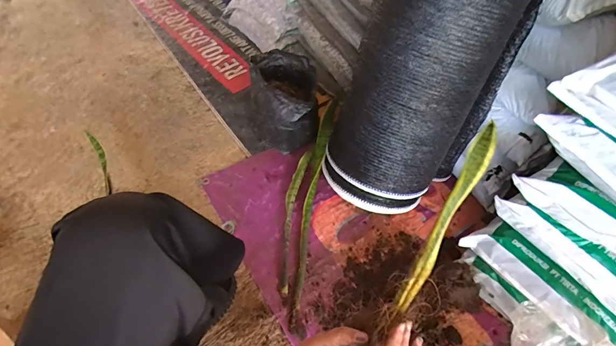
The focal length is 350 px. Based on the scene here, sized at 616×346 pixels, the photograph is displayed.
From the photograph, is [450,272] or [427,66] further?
[450,272]

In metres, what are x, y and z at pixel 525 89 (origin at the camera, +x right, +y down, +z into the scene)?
(0.461, -0.177, 0.733)

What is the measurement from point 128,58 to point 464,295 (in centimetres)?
118.2

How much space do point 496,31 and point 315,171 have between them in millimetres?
497

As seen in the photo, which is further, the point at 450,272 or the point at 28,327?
the point at 450,272

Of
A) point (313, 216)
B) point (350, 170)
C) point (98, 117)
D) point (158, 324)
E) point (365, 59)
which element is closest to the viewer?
point (158, 324)

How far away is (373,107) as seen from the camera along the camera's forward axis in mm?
671

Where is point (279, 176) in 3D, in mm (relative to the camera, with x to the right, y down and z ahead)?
(-75, 9, 902)

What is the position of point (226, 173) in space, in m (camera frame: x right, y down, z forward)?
(-0.211, 0.001, 0.895)

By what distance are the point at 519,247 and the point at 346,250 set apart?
350mm

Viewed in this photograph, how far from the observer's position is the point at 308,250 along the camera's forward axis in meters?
0.793

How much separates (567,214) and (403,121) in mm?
326

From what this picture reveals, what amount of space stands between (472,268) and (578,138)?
1.107ft

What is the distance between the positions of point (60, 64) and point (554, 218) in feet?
4.608

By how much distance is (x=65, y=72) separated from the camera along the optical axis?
3.513 feet

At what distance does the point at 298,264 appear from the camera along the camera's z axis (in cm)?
76.7

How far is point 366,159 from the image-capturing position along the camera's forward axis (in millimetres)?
719

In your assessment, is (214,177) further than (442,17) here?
Yes

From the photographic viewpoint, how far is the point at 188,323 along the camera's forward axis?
0.385 meters

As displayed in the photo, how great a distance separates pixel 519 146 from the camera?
772mm

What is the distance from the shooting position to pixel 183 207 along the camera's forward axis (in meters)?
0.421

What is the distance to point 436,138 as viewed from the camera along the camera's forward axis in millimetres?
678

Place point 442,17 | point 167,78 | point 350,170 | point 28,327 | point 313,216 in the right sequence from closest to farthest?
point 28,327 → point 442,17 → point 350,170 → point 313,216 → point 167,78
